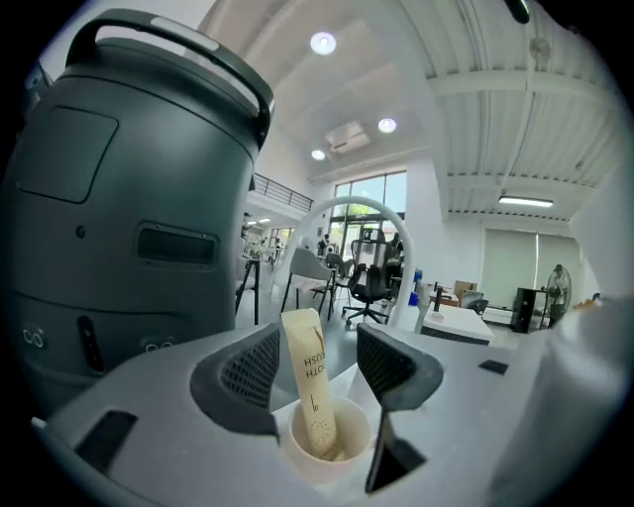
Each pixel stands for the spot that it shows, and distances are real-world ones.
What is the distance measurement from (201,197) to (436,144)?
7.809 feet

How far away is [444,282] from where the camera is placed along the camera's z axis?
332.3cm

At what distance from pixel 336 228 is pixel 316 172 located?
2.751 metres

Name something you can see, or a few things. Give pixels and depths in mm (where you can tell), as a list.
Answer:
- beige toothbrush packet [309,381]: 119 mm
- pale cup [322,470]

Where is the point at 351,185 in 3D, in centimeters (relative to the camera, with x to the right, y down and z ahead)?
(132.7, -273.9, 581.6)

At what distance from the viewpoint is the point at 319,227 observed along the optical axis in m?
6.393

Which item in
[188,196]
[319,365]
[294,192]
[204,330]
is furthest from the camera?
[294,192]

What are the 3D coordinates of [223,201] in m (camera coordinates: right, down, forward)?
(-0.168, -0.088, 0.229)

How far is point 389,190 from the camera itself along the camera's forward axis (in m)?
4.754

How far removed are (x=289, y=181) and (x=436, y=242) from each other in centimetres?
558.0

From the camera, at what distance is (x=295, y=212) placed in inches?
240.68

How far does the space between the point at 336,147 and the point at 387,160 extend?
1.856 metres

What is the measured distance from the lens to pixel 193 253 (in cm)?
19.1

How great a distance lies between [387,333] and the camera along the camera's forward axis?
70mm

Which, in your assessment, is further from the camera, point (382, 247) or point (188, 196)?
point (382, 247)

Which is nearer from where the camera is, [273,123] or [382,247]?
[382,247]

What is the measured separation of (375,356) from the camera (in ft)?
0.222

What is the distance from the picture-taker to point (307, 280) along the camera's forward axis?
4.699ft
